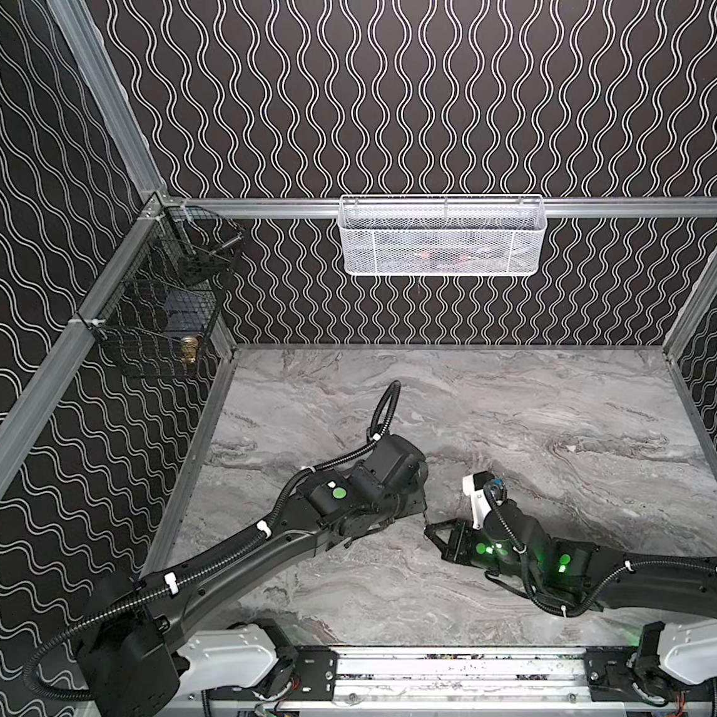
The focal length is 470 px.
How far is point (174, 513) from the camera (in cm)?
98.8
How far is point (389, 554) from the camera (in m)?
0.890
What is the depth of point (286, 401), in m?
1.115
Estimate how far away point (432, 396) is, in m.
1.122
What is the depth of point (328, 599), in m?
0.842
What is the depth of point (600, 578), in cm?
56.6
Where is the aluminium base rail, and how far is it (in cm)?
(418, 674), 77.1 cm
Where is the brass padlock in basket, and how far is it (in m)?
(188, 344), 0.821 m
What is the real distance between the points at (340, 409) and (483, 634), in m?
0.567
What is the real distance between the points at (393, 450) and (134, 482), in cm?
58.9
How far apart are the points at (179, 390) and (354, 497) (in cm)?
68.2
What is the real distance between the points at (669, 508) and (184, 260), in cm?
110.7
